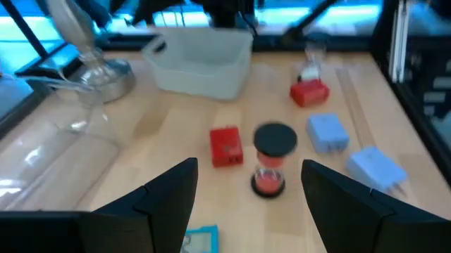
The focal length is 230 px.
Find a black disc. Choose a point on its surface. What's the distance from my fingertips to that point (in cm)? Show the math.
Where the fingertips would meet: pixel (248, 168), depth ≈ 11.0 cm
Black disc: pixel (275, 135), depth ≈ 24.3 cm
Ahead = object depth - fingertip depth = 24.3 - 11.0 = 13.3 cm
Right of the fingertips ≈ 4.0 cm
Down from the fingertips ≈ -1.1 cm
Distance = sqrt(ahead^2 + right^2 + down^2) = sqrt(13.3^2 + 4.0^2 + (-1.1)^2) = 13.9 cm
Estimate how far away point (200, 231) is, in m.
0.26
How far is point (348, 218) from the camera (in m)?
0.07
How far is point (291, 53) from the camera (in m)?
0.56
